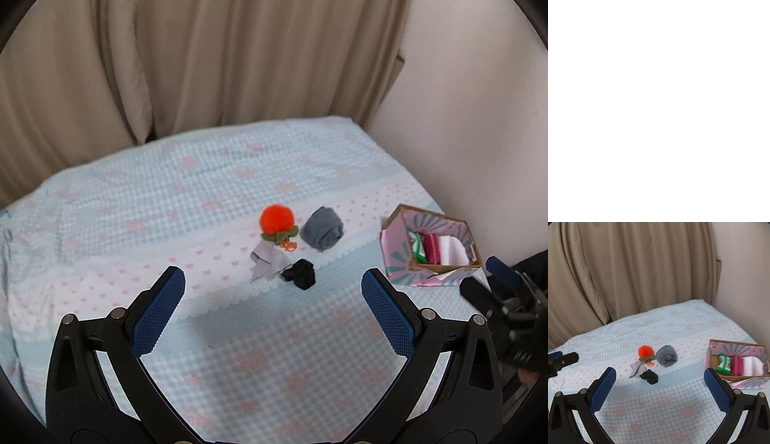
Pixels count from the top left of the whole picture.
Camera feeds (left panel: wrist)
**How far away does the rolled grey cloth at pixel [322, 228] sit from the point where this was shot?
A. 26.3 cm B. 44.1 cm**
B.

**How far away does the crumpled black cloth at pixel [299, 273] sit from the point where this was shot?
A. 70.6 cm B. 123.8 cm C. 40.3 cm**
C.

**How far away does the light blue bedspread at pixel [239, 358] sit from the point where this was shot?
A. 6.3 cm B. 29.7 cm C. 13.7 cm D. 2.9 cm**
B.

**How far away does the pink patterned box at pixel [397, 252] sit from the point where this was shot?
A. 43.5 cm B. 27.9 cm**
A.

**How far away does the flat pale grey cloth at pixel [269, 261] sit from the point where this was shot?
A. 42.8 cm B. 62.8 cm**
A.

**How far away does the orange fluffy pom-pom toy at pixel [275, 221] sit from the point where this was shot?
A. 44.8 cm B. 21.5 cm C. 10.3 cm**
A.

